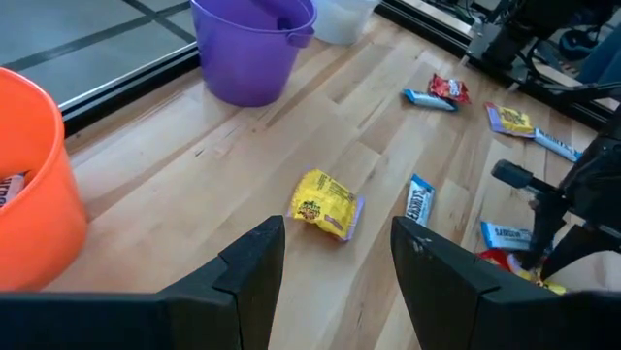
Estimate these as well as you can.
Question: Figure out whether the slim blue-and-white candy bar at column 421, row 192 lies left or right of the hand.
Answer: Right, judging by the image.

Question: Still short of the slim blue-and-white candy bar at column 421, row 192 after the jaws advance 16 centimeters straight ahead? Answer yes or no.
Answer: yes

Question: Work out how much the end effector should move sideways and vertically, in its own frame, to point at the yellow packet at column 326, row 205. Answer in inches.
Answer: The in-plane displacement from the gripper axis to the yellow packet at column 326, row 205 amounts to 0.1 inches to the right and 3.2 inches down.

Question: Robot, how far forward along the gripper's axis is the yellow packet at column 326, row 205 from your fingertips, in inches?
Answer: Something like 7.7 inches.

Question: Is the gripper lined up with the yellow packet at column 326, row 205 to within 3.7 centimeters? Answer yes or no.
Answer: no

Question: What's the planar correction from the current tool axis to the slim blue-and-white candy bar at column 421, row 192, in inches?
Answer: Move 4.6 inches to the right and 3.5 inches down.

